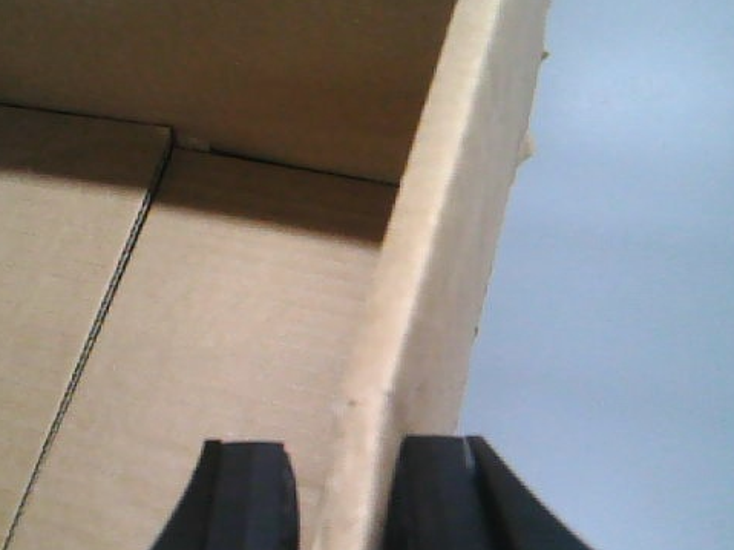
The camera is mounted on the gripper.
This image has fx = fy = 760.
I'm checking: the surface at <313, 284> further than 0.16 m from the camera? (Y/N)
Y
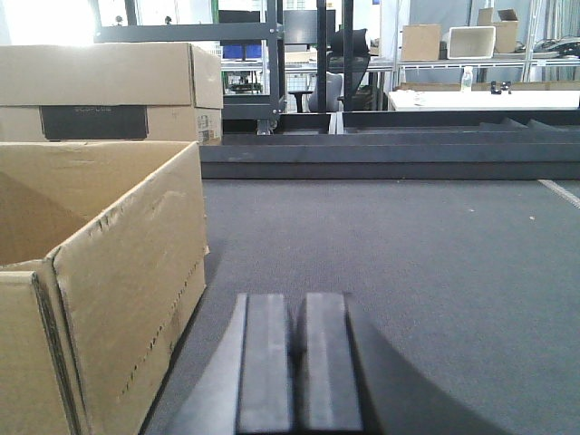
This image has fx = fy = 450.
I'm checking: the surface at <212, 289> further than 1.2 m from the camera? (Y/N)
N
